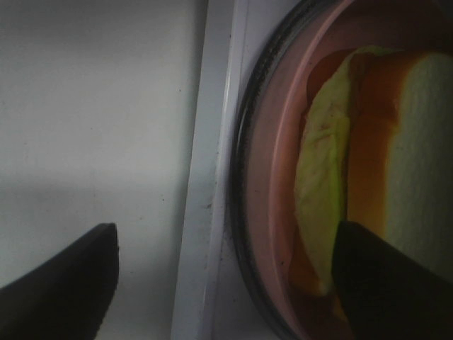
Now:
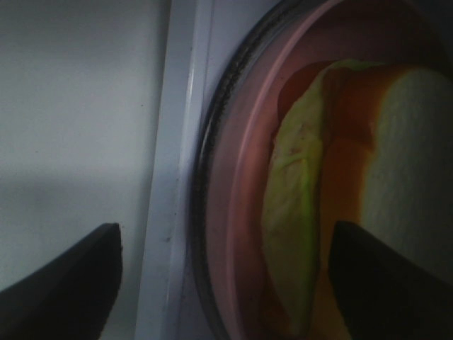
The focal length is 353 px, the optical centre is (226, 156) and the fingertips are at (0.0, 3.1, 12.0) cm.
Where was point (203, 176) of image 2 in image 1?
[242, 149]
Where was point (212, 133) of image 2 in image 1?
[249, 112]
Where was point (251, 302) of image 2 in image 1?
[283, 264]
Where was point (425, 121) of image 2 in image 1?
[443, 101]
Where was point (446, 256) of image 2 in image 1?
out of view
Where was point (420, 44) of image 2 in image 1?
[437, 33]
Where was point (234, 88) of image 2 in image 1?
[268, 71]
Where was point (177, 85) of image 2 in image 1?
[215, 71]
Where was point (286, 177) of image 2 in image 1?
[316, 150]
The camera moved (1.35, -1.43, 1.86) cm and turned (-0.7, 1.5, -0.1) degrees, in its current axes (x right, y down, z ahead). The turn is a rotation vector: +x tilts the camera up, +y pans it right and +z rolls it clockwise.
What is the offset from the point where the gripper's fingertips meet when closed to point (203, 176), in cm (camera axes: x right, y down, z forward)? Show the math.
Same point in image 1: (242, 149)
Lens distortion: small
Corrected for the turn = (242, 149) rotated by (0.7, -1.5, 0.1) degrees = (233, 145)
Shift in y = 145 - 176 = -31 px
Pixels from centre = 145 - 156 = -11 px
Depth = (focal length * move down - pixels from centre * move ahead) / shift = (353 * (-1.43) - (-11) * 1.86) / (-31) = (-504.79 - (-20.46)) / (-31) = -484.33 / (-31) = 15.6 cm
Right of the camera = (x - centre x) * depth / focal length = (203 - 226) * 15.6 / 353 = -1.0 cm
Down from the camera = (y - centre y) * depth / focal length = (176 - 156) * 15.6 / 353 = 0.9 cm
From the fingertips = (right, down, depth) - fingertips = (-1.0, 0.9, 15.6) - (0.0, 3.1, 12.0) = (-1.0, -2.2, 3.6) cm
Between the fingers? no
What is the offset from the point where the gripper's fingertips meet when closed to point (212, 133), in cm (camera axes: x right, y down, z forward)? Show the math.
Same point in image 1: (249, 112)
Lens distortion: small
Corrected for the turn = (249, 112) rotated by (0.7, -1.5, 0.1) degrees = (240, 108)
Shift in x = 240 - 212 = 28 px
Pixels from centre = 240 - 226 = 14 px
Depth = (focal length * move right - pixels from centre * move ahead) / shift = (353 * 1.35 - 14 * 1.86) / 28 = (476.55 - 26.04) / 28 = 450.51 / 28 = 16.1 cm
Right of the camera = (x - centre x) * depth / focal length = (212 - 226) * 16.1 / 353 = -0.6 cm
Down from the camera = (y - centre y) * depth / focal length = (133 - 156) * 16.1 / 353 = -1.0 cm
From the fingertips = (right, down, depth) - fingertips = (-0.6, -1.0, 16.1) - (0.0, 3.1, 12.0) = (-0.6, -4.1, 4.1) cm
Between the fingers? no
